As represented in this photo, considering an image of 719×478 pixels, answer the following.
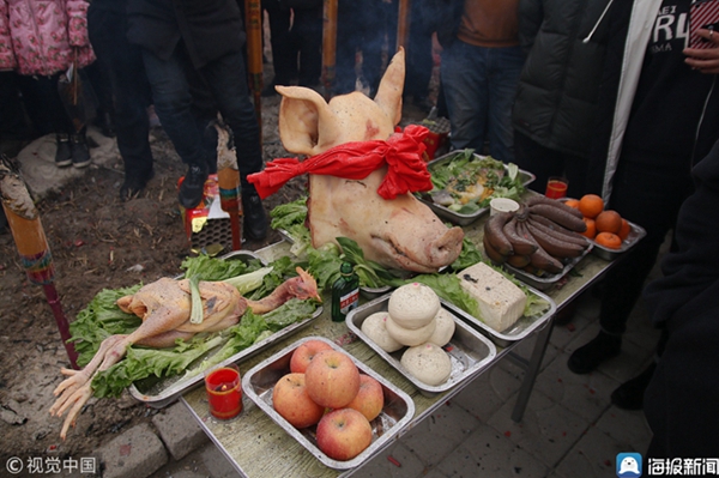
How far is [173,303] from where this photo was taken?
2143 millimetres

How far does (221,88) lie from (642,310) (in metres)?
4.13

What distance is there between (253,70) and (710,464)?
4236 mm

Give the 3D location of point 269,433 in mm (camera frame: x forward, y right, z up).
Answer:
(1905, -353, -757)

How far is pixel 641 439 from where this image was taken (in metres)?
3.29

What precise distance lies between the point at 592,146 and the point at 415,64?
4.78 metres

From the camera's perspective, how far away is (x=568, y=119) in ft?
12.1

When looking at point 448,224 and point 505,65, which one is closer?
point 448,224

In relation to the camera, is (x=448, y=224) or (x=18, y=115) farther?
(x=18, y=115)

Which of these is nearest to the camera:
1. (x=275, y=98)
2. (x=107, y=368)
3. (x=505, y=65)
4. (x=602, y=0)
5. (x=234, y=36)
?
(x=107, y=368)

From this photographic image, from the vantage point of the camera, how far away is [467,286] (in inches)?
99.1

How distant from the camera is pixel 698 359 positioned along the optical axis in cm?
189

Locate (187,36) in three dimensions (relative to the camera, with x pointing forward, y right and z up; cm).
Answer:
(375, -132, 155)

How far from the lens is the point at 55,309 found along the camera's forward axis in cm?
279

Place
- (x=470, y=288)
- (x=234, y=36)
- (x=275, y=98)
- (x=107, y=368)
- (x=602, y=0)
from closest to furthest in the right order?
(x=107, y=368) → (x=470, y=288) → (x=602, y=0) → (x=234, y=36) → (x=275, y=98)

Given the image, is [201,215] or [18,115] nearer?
[201,215]

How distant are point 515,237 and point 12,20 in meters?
4.58

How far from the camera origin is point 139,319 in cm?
235

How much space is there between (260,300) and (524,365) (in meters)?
1.96

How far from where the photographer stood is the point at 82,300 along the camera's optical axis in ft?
12.5

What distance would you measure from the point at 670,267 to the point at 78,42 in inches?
199

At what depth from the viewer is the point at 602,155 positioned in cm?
332

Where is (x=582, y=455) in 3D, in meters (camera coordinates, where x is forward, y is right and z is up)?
(3.19, 1.46, -1.42)
